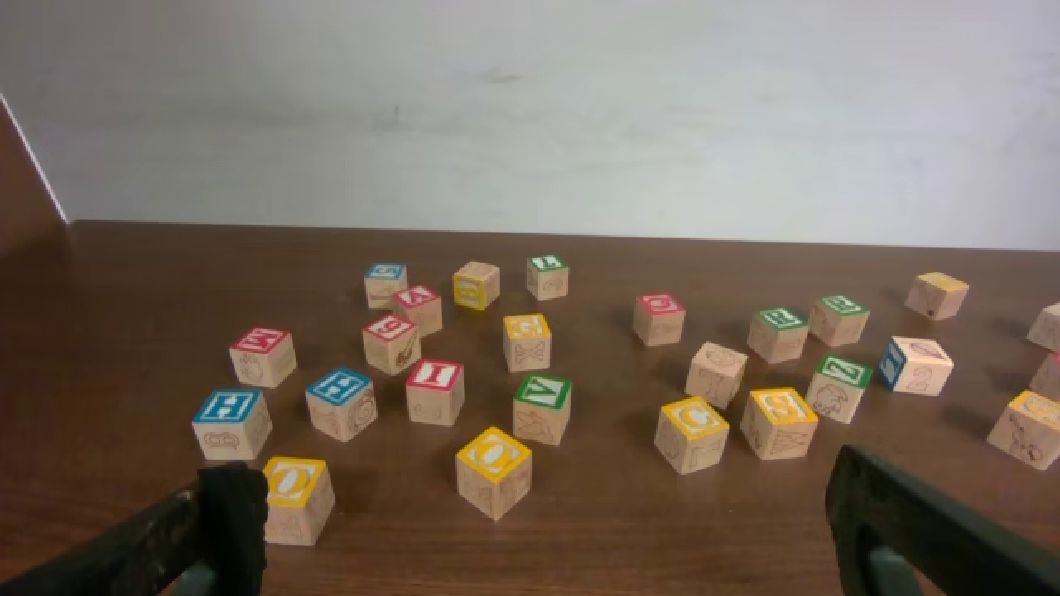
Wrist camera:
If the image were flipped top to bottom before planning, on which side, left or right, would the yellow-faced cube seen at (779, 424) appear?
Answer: right
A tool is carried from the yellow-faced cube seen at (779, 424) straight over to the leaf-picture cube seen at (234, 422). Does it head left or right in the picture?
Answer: left
